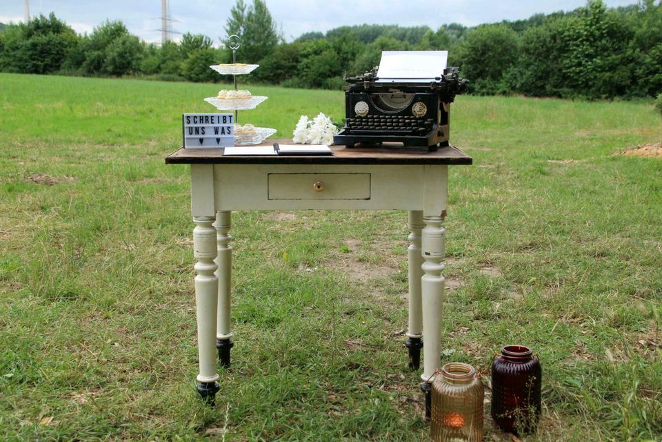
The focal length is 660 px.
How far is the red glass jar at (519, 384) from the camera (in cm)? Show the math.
Opposite edges: (516, 345), (516, 435)
Physical size ≈ 37.3 cm
Apparent size = 435 - 345 = 90 px
Depth = focal length × physical size / apparent size = 660 × 37.3 / 90 = 273.5 cm
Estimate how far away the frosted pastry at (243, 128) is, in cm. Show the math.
Opposite edges: (234, 128), (255, 128)
Physical size ≈ 10.4 cm
Apparent size = 255 - 234 = 21 px
Depth = focal length × physical size / apparent size = 660 × 10.4 / 21 = 326.9 cm
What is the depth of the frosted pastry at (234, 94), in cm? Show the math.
Opposite edges: (217, 94), (251, 94)
Physical size ≈ 16.7 cm
Apparent size = 251 - 217 = 34 px
Depth = focal length × physical size / apparent size = 660 × 16.7 / 34 = 324.2 cm
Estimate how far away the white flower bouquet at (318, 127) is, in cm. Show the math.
Opposite edges: (293, 130), (338, 130)
Physical size ≈ 21.4 cm
Apparent size = 338 - 293 = 45 px
Depth = focal length × physical size / apparent size = 660 × 21.4 / 45 = 313.9 cm
